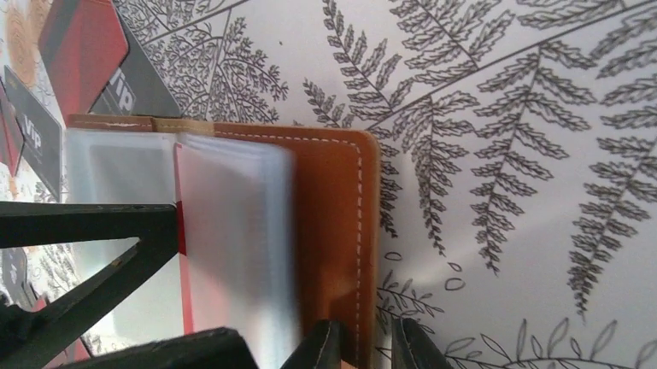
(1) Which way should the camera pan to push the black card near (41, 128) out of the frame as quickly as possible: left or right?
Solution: right
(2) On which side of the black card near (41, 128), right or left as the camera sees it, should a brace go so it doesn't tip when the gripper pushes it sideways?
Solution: left
